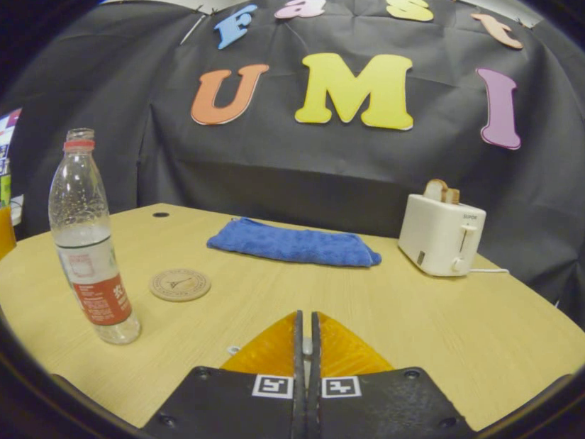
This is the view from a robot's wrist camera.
The toaster seen at (440, 232): less than 0.9 metres from camera? Answer: yes
When you look at this photo, can you tell me which of the two, the blue cloth seen at (294, 243) or the coaster seen at (180, 284), is positioned farther away from the camera that took it? Tell me briefly. Answer: Farther: the blue cloth
how far away is the point at (147, 147) from the camera in this shot
Measure in m. A rough figure will do. Tell me briefly. Answer: Looks like 0.98 metres.
Give me the depth of the point at (459, 149). Measure in m. A rough figure will do. Tell me briefly. Answer: About 0.52 metres.
Taking 1.5 metres as the threshold, is the point at (136, 169) beyond it from the camera? Answer: no
Is the point at (418, 265) more distant from the camera than 0.2 metres? Answer: yes
